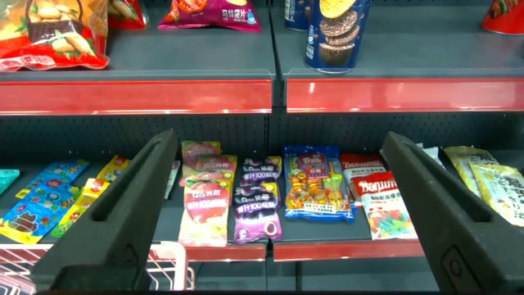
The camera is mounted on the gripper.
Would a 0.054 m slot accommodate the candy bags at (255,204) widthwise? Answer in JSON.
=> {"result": false}
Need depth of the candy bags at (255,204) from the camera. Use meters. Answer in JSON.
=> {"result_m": 0.651}
